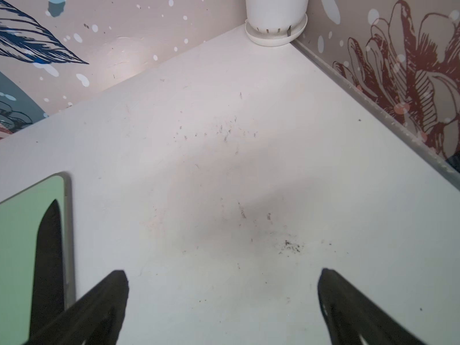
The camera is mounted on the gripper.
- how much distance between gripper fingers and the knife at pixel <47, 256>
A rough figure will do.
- Approx. 0.29 meters.
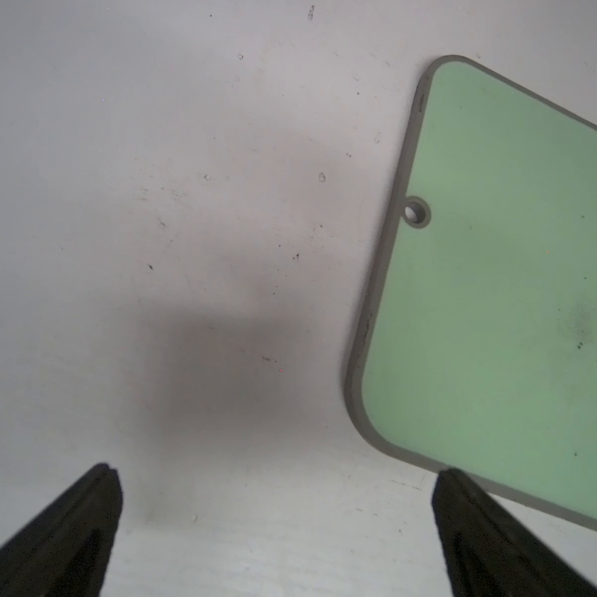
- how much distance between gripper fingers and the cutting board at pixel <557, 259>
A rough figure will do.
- Approx. 0.21 meters.
